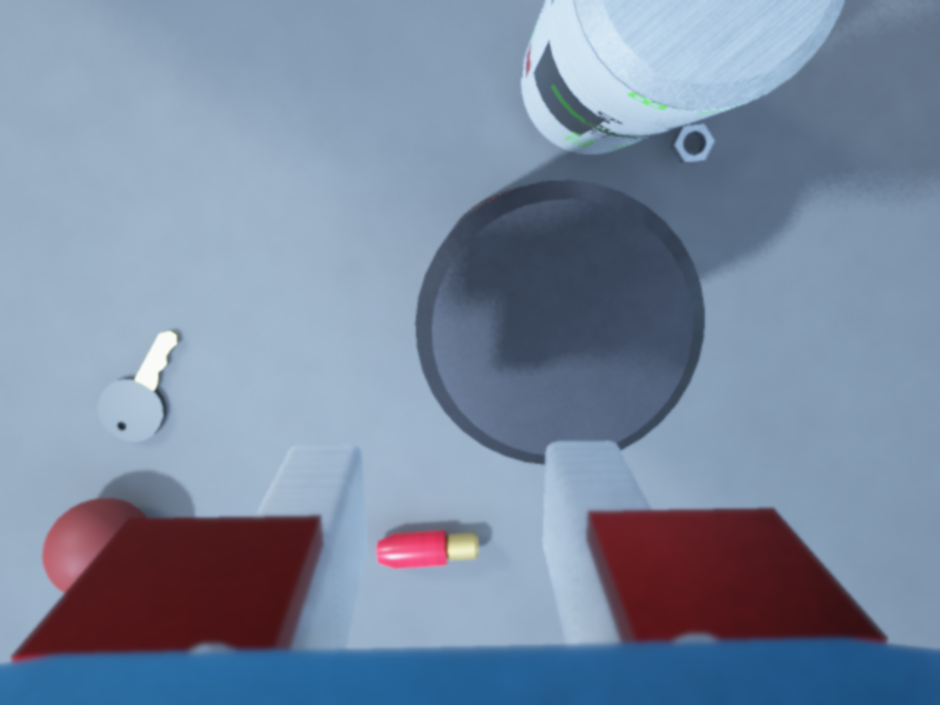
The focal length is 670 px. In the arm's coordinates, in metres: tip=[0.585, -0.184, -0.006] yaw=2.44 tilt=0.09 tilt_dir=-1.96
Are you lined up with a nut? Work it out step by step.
Nut: pixel (704, 143)
Spot straight below the gripper: (460, 400)
Gap right in the picture ≈ 0.091 m
Gap up in the picture ≈ 0.065 m
Picture right, in the arm's axes = (cos(yaw), sin(yaw)) = (cos(2.44), sin(2.44)) = (-0.764, 0.645)
Picture up, in the arm's axes = (-sin(yaw), cos(yaw)) = (-0.645, -0.764)
Move = gap right * picture right + gap up * picture up = 0.091 * (-0.764, 0.645) + 0.065 * (-0.645, -0.764) = (-0.111, 0.009) m
Target = tip + move = (0.585, -0.184) + (-0.111, 0.009) = (0.474, -0.175) m
Length of the move = sqrt((-0.111)^2 + 0.009^2) = 0.111 m
Lined up (within 0.02 m)? 0.111 >= 0.02, so no
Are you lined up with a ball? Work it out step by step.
Ball: pixel (82, 536)
Spot straight below the gripper: (460, 400)
Gap right in the picture ≈ -0.145 m
Gap up in the picture ≈ -0.079 m
Picture right, in the arm's axes = (cos(yaw), sin(yaw)) = (cos(2.44), sin(2.44)) = (-0.764, 0.645)
Picture up, in the arm's axes = (-sin(yaw), cos(yaw)) = (-0.645, -0.764)
Move = gap right * picture right + gap up * picture up = -0.145 * (-0.764, 0.645) + (-0.079) * (-0.645, -0.764) = (0.162, -0.033) m
Target = tip + move = (0.585, -0.184) + (0.162, -0.033) = (0.747, -0.217) m
Length of the move = sqrt(0.162^2 + (-0.033)^2) = 0.165 m
Lined up (within 0.02 m)? 0.165 >= 0.02, so no
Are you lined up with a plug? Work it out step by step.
Plug: pixel (426, 548)
Spot straight below the gripper: (460, 400)
Gap right in the picture ≈ -0.015 m
Gap up in the picture ≈ -0.097 m
Picture right, in the arm's axes = (cos(yaw), sin(yaw)) = (cos(2.44), sin(2.44)) = (-0.764, 0.645)
Picture up, in the arm's axes = (-sin(yaw), cos(yaw)) = (-0.645, -0.764)
Move = gap right * picture right + gap up * picture up = -0.015 * (-0.764, 0.645) + (-0.097) * (-0.645, -0.764) = (0.074, 0.064) m
Target = tip + move = (0.585, -0.184) + (0.074, 0.064) = (0.659, -0.120) m
Length of the move = sqrt(0.074^2 + 0.064^2) = 0.098 m
Lined up (within 0.02 m)? 0.098 >= 0.02, so no
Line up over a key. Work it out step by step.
Key: pixel (138, 397)
Spot straight below the gripper: (460, 400)
Gap right in the picture ≈ -0.133 m
Gap up in the picture ≈ -0.034 m
Picture right, in the arm's axes = (cos(yaw), sin(yaw)) = (cos(2.44), sin(2.44)) = (-0.764, 0.645)
Picture up, in the arm's axes = (-sin(yaw), cos(yaw)) = (-0.645, -0.764)
Move = gap right * picture right + gap up * picture up = -0.133 * (-0.764, 0.645) + (-0.034) * (-0.645, -0.764) = (0.124, -0.060) m
Target = tip + move = (0.585, -0.184) + (0.124, -0.060) = (0.709, -0.244) m
Length of the move = sqrt(0.124^2 + (-0.060)^2) = 0.138 m
Already lined up (within 0.02 m)? 0.138 >= 0.02, so no
